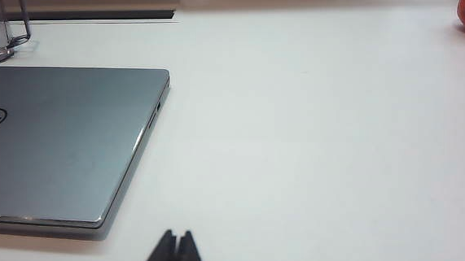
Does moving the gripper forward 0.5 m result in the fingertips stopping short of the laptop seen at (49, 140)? No
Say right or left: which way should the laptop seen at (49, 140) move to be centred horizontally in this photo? Right
